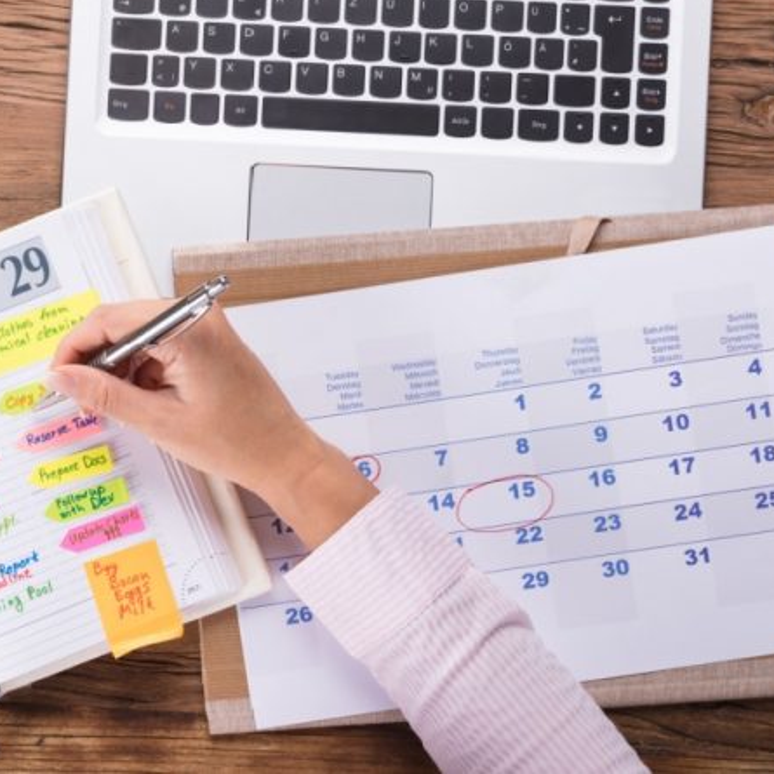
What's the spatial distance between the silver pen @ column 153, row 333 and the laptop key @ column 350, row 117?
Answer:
7.1 in
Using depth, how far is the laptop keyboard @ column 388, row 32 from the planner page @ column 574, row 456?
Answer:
9.1 in
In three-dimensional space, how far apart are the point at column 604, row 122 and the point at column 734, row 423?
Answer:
6.4 in
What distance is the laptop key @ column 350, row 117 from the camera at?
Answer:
37.5 in
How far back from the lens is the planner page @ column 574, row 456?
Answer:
36.7 in
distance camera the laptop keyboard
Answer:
37.7 in
